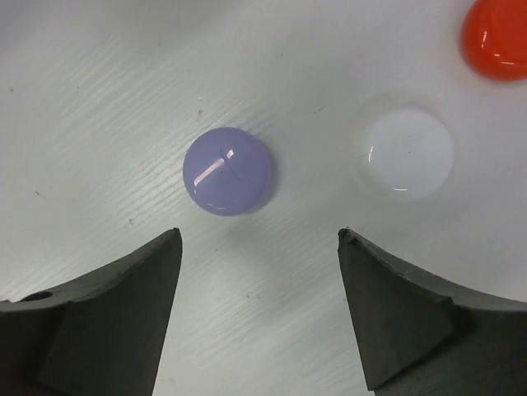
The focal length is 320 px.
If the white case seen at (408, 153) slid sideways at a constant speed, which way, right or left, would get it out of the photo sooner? right
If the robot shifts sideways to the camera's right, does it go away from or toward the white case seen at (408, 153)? toward
